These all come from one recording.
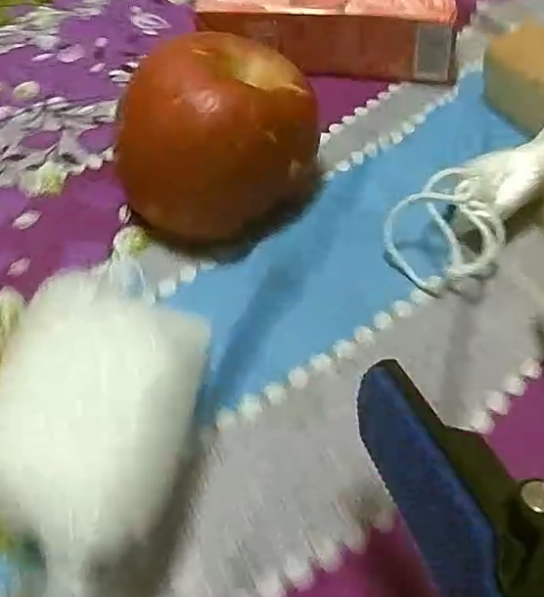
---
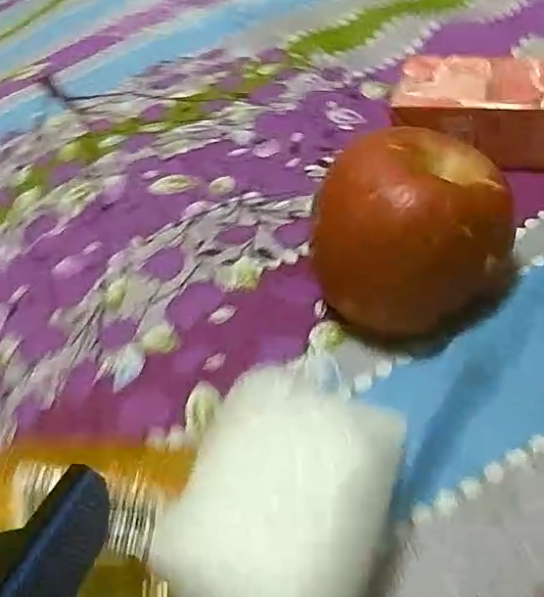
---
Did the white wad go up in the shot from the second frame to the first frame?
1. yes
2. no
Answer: 1
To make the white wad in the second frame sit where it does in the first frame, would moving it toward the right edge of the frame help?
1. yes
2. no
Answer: 2
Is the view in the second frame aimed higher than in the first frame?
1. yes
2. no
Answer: 1
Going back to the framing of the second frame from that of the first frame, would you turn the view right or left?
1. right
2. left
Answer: 2
